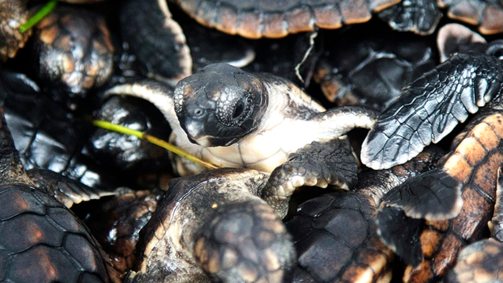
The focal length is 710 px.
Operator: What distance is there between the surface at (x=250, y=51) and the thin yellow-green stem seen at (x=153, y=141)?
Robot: The estimated distance from the thin yellow-green stem seen at (x=153, y=141) to the surface at (x=250, y=51) is 3.3 cm.
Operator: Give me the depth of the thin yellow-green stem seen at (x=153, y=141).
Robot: The thin yellow-green stem seen at (x=153, y=141) has a depth from the camera of 14.4 cm.
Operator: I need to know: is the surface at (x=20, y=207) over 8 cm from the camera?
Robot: Yes.
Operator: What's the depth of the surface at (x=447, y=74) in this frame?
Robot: Relative to the camera, the surface at (x=447, y=74) sits at a depth of 13.6 cm.
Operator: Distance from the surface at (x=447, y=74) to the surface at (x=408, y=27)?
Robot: Measured in 3D, the distance from the surface at (x=408, y=27) to the surface at (x=447, y=74) is 2.0 cm.
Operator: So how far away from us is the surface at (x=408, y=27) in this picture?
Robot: From the lens, the surface at (x=408, y=27) is about 15.2 cm away.
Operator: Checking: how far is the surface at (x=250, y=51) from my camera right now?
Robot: The surface at (x=250, y=51) sits 16.0 cm from the camera.
